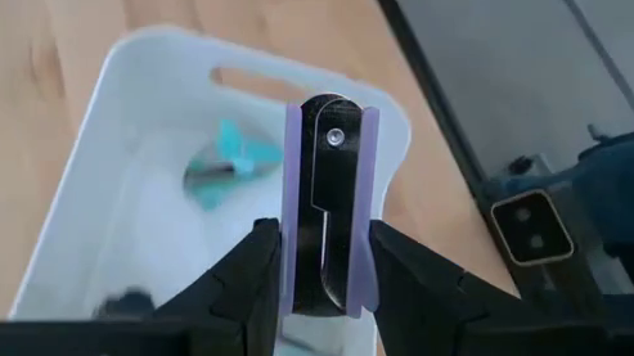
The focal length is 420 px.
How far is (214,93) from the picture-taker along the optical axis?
0.676ft

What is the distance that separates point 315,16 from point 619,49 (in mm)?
2215

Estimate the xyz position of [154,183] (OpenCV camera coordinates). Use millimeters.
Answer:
(-90, 3, 224)

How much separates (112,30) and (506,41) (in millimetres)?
1786

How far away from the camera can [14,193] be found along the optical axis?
0.200 metres

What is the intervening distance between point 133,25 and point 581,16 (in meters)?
2.294

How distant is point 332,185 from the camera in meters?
0.104

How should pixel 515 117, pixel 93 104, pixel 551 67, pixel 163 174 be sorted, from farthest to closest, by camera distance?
pixel 551 67 > pixel 515 117 > pixel 163 174 > pixel 93 104

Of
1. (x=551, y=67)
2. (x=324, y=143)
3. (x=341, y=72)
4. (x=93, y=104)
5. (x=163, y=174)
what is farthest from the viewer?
(x=551, y=67)

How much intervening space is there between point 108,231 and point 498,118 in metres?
1.554

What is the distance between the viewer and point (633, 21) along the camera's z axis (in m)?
2.101

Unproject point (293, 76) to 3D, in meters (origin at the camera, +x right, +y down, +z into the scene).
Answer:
(-0.011, -0.047, 0.190)

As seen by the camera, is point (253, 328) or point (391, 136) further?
point (391, 136)

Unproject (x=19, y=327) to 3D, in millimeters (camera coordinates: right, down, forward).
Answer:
(-26, 13, 34)

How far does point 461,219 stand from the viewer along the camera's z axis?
0.294 meters

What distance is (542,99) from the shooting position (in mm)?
1669

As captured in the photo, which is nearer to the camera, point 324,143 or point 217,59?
point 324,143

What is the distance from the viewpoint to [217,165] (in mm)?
224

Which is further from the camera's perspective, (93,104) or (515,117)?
(515,117)

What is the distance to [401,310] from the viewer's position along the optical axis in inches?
3.23

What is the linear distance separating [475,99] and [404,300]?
1587 mm

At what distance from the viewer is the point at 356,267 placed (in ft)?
0.348

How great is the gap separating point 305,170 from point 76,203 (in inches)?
4.05
